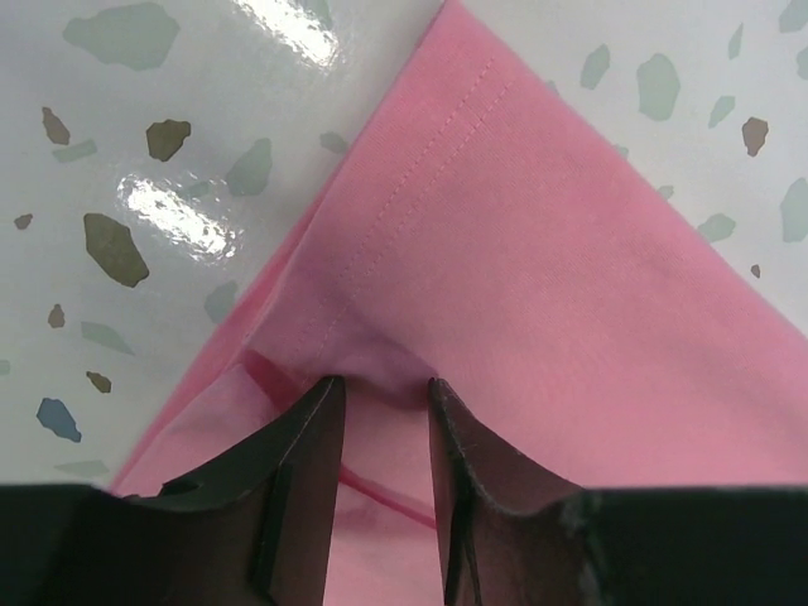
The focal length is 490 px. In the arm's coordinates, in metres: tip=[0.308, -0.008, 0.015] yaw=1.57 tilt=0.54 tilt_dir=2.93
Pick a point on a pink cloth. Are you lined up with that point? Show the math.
Pink cloth: pixel (484, 249)
Spot straight below the gripper: (384, 387)
Offset right in the image ~ 0.028 m
Offset up in the image ~ 0.041 m
Image right, in the arm's axes = (cos(yaw), sin(yaw)) = (cos(1.57), sin(1.57)) = (0.001, 1.000)
Image up, in the arm's axes = (-sin(yaw), cos(yaw)) = (-1.000, 0.001)
Move = offset right * image right + offset up * image up = 0.028 * (0.001, 1.000) + 0.041 * (-1.000, 0.001) = (-0.041, 0.028) m
Target = tip + move = (0.308, -0.008) + (-0.041, 0.028) = (0.267, 0.020) m
Distance to move = sqrt((-0.041)**2 + 0.028**2) = 0.050 m
Lined up (within 0.02 m)? 0.050 >= 0.02, so no
